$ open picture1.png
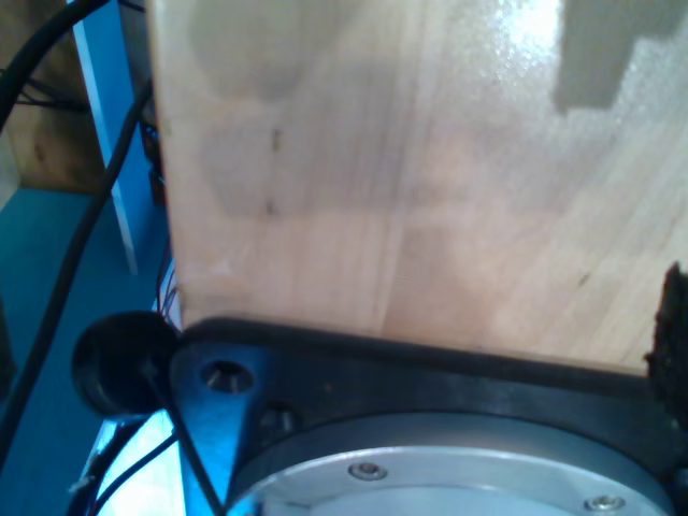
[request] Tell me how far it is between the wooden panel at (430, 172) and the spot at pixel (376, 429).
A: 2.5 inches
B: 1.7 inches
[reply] A
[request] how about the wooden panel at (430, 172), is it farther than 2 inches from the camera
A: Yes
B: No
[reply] A
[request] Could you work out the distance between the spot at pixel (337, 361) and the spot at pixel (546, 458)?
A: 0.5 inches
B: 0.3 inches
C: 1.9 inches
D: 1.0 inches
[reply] C
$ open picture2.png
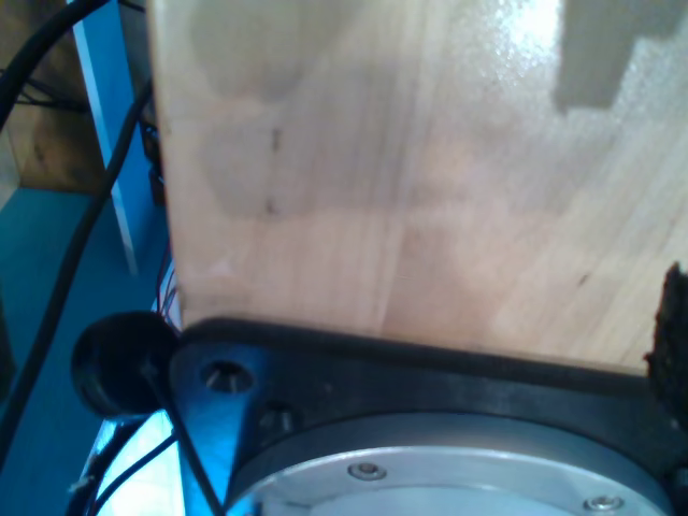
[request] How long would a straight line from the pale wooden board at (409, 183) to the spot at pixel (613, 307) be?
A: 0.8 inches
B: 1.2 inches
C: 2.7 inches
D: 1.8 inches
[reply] D
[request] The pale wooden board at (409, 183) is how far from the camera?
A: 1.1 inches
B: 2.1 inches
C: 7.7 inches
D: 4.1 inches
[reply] D
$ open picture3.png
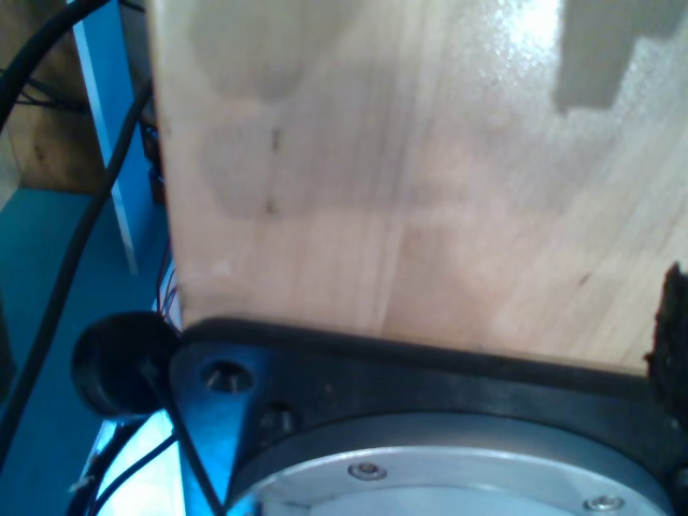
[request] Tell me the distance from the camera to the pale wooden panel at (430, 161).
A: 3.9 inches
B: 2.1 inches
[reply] A
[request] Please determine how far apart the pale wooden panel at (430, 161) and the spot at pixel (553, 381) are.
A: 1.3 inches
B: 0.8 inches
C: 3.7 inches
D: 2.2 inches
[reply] D
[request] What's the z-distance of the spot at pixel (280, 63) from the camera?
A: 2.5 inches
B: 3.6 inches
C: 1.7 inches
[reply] B
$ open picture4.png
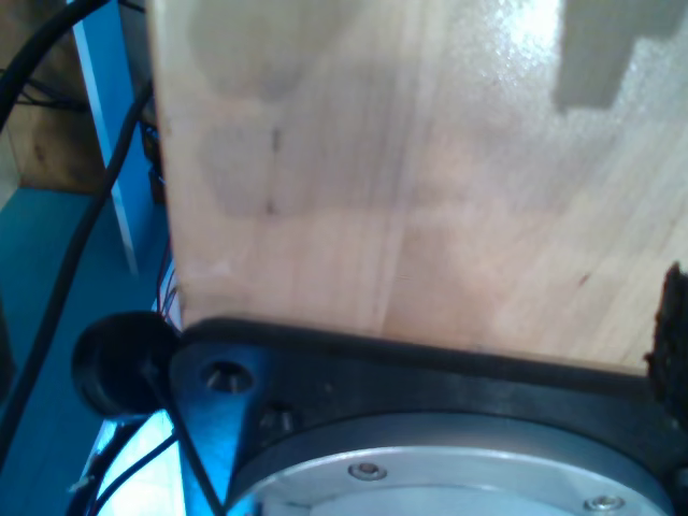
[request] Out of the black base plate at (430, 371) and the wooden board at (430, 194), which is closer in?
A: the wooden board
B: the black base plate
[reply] A
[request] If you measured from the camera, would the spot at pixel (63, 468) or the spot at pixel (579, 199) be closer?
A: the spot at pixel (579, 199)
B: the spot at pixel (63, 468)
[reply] A
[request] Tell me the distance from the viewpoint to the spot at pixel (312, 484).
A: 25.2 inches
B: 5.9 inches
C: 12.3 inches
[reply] B
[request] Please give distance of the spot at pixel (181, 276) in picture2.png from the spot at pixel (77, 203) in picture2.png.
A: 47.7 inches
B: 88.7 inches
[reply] A
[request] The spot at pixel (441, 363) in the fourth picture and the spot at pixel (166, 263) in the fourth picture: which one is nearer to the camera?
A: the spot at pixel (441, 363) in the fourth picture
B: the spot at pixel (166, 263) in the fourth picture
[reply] A
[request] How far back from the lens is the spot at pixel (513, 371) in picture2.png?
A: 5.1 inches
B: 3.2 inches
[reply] A
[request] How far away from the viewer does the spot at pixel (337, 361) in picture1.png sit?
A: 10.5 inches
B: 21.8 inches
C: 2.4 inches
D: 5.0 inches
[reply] D
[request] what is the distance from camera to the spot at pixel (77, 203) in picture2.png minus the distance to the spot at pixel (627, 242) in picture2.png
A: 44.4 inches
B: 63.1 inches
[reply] A
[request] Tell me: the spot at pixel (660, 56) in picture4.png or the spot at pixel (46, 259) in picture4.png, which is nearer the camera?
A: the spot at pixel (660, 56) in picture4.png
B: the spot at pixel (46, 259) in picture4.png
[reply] A
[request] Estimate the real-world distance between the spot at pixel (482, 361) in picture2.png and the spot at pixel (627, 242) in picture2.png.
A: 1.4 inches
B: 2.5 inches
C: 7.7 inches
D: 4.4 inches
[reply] A
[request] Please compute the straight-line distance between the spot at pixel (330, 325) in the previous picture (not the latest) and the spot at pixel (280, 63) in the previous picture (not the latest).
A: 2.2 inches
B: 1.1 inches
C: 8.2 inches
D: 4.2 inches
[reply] A
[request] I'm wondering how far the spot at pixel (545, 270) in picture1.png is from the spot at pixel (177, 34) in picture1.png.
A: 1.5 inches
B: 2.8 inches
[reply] B
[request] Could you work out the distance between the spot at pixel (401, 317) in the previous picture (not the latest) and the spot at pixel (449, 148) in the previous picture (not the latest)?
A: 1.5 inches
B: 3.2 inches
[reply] A
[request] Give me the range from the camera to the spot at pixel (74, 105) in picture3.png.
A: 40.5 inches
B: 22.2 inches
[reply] A
